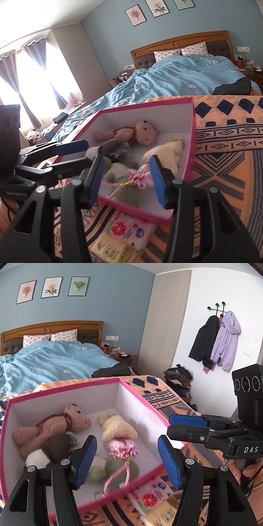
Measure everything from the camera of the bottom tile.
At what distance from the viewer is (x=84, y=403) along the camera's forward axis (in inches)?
12.15

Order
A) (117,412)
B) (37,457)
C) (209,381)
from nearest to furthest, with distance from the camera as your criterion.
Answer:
(37,457) < (117,412) < (209,381)

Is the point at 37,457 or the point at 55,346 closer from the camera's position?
the point at 37,457

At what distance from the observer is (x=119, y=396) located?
0.351 meters

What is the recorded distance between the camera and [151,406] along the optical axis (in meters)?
0.253

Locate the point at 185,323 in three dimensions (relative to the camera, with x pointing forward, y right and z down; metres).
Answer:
(1.501, 0.790, -1.052)

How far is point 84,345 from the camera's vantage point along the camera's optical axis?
4.843 feet

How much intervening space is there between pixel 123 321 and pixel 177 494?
238.0 centimetres

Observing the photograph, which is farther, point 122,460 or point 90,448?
point 122,460

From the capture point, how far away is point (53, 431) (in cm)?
20.7

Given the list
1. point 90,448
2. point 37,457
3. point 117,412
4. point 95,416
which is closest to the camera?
point 90,448

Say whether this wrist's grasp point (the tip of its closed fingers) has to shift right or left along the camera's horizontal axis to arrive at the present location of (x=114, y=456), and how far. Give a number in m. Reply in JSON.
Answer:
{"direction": "left", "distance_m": 0.026}

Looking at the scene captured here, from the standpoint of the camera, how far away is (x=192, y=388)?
1594 millimetres

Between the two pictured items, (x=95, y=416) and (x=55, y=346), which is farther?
(x=55, y=346)

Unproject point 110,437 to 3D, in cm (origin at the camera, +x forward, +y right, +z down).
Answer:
(23.4, -4.2, 8.5)

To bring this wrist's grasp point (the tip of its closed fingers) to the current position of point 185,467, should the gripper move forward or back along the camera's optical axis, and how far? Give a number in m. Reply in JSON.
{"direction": "back", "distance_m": 0.060}

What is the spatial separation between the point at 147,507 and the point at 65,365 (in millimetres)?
1090

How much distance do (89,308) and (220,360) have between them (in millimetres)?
2005

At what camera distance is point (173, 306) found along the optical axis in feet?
5.114

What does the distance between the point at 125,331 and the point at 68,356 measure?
4.332 feet

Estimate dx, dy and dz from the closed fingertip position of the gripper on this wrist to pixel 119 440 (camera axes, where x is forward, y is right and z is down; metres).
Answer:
(0.109, -0.020, 0.044)

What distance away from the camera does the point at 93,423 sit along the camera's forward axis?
312 millimetres

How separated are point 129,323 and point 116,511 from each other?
2450 mm

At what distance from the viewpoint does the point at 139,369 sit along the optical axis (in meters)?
2.563

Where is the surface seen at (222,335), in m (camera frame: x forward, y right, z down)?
(0.986, 1.000, -0.681)

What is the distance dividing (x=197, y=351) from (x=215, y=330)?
1.302ft

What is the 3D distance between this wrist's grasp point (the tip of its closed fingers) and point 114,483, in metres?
0.103
